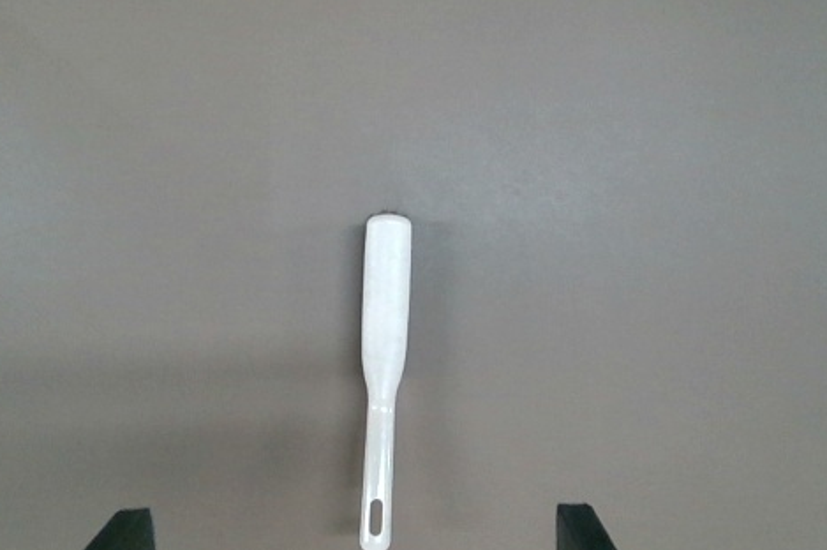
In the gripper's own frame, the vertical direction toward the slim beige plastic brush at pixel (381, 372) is down.
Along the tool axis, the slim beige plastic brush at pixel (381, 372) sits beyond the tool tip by 40.8 cm.
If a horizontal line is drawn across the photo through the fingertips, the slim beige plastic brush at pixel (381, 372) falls above it.
